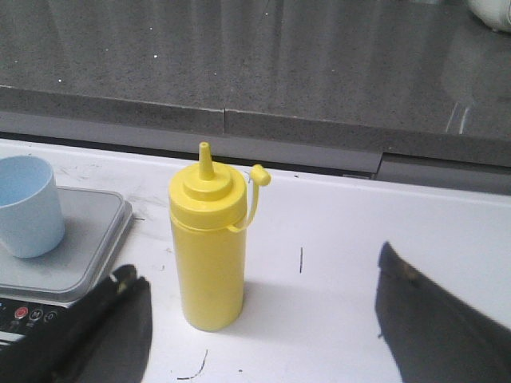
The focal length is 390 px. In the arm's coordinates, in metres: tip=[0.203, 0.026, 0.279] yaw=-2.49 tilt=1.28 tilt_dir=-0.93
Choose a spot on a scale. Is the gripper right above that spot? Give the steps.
Scale: pixel (43, 285)
Where the gripper would land: below the image
Gap right in the image ≈ -0.203 m
Gap up in the image ≈ 0.170 m
Image right, in the arm's axes = (cos(yaw), sin(yaw)) = (cos(-2.49), sin(-2.49)) = (-0.795, -0.606)
Image up, in the arm's axes = (-sin(yaw), cos(yaw)) = (0.606, -0.795)
Move = gap right × image right + gap up × image up = -0.203 × (-0.795, -0.606) + 0.170 × (0.606, -0.795) = (0.264, -0.012) m
New position = tip + move = (0.203, 0.026) + (0.264, -0.012) = (0.467, 0.014) m
Length of the move = √(0.264² + (-0.012)²) = 0.264 m
Lined up (within 0.02 m)? 0.264 ≥ 0.02, so no
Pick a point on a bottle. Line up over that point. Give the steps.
Bottle: pixel (210, 223)
Where the gripper would land: below the image
Gap right in the image ≈ -0.034 m
Gap up in the image ≈ 0.139 m
Image right, in the arm's axes = (cos(yaw), sin(yaw)) = (cos(-2.49), sin(-2.49)) = (-0.795, -0.606)
Image up, in the arm's axes = (-sin(yaw), cos(yaw)) = (0.606, -0.795)
Move = gap right × image right + gap up × image up = -0.034 × (-0.795, -0.606) + 0.139 × (0.606, -0.795) = (0.111, -0.090) m
New position = tip + move = (0.203, 0.026) + (0.111, -0.090) = (0.314, -0.064) m
Length of the move = √(0.111² + (-0.090)²) = 0.143 m
Lined up to begin with (within 0.02 m)? 0.143 ≥ 0.02, so no
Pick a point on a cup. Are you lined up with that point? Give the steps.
Cup: pixel (33, 229)
Where the gripper would land: below the image
Gap right in the image ≈ -0.211 m
Gap up in the image ≈ 0.199 m
Image right, in the arm's axes = (cos(yaw), sin(yaw)) = (cos(-2.49), sin(-2.49)) = (-0.795, -0.606)
Image up, in the arm's axes = (-sin(yaw), cos(yaw)) = (0.606, -0.795)
Move = gap right × image right + gap up × image up = -0.211 × (-0.795, -0.606) + 0.199 × (0.606, -0.795) = (0.288, -0.030) m
New position = tip + move = (0.203, 0.026) + (0.288, -0.030) = (0.491, -0.004) m
Length of the move = √(0.288² + (-0.030)²) = 0.290 m
Lined up (within 0.02 m)? 0.290 ≥ 0.02, so no
